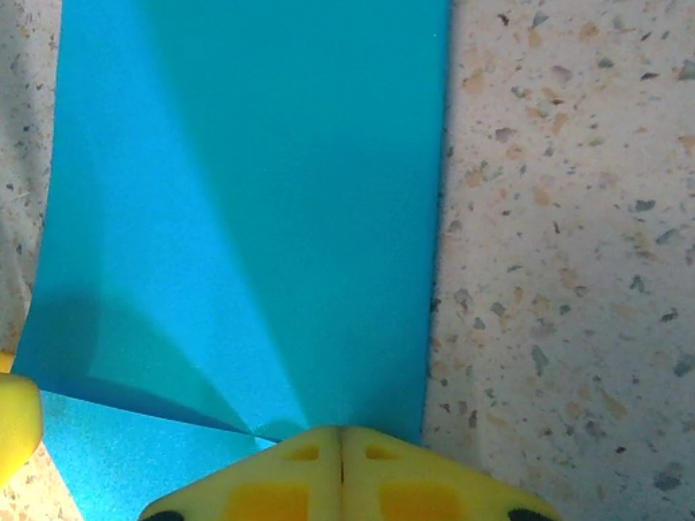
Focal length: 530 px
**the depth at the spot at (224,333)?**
~107 mm

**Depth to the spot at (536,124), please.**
~84 mm

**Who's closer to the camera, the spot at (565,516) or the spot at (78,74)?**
The spot at (565,516)

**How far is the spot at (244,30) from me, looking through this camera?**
~105 mm

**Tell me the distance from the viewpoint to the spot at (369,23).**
~94 mm

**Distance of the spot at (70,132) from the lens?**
~126 mm

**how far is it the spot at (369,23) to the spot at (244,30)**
~27 mm

